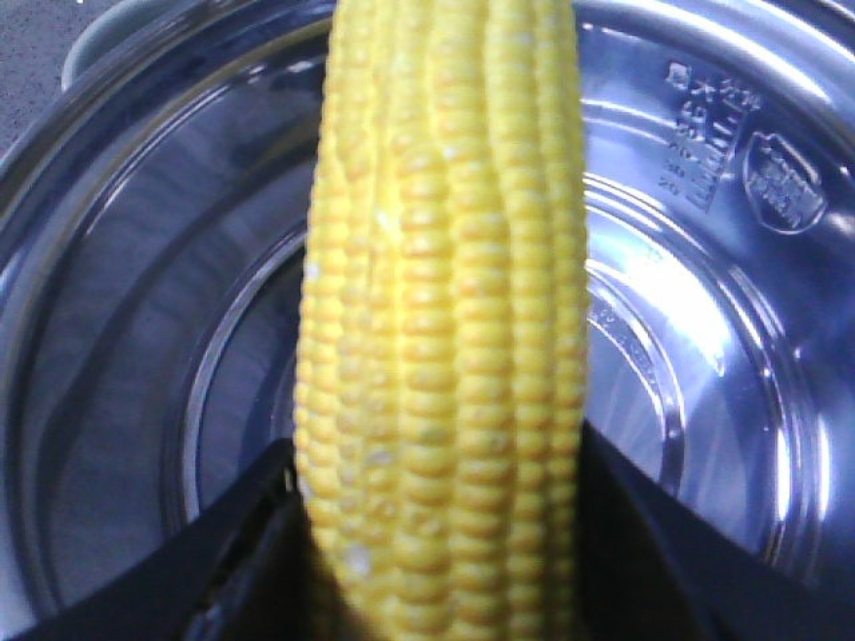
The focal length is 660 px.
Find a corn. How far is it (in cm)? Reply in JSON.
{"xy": [437, 394], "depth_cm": 9.2}
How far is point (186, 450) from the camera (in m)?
0.196
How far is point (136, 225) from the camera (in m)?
0.184
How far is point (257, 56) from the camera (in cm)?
19.4
